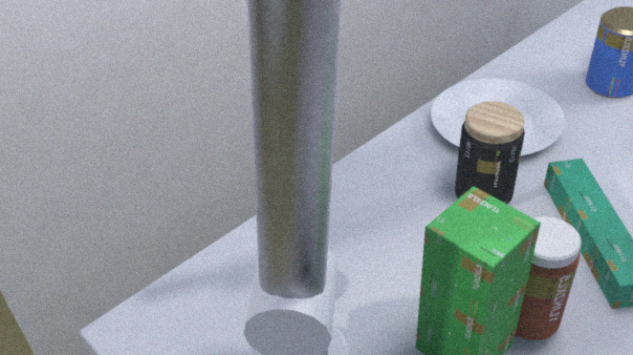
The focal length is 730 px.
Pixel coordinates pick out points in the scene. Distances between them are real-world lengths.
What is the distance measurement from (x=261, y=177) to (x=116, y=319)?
0.363 metres

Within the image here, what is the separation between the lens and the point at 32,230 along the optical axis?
1.145 meters

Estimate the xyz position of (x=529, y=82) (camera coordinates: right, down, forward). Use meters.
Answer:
(0.318, -0.142, 1.118)

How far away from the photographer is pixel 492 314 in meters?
0.671

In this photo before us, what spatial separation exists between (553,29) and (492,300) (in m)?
0.712

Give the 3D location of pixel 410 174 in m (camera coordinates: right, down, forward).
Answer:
(0.124, -0.004, 0.978)

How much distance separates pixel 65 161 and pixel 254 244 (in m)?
0.407

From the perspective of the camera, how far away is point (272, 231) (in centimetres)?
57.8

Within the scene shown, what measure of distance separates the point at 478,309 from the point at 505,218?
8.5cm

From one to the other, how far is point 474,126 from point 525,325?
0.233 metres

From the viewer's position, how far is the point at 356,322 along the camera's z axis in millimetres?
802

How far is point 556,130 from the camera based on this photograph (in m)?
1.007

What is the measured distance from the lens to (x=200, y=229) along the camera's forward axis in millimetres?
1429

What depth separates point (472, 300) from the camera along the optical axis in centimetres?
65.6

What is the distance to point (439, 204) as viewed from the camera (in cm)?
93.2

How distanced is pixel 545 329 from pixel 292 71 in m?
0.440

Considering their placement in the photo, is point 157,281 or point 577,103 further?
point 577,103

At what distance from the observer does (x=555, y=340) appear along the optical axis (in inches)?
30.47

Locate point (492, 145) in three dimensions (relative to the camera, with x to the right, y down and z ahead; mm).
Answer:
(201, -36, 849)
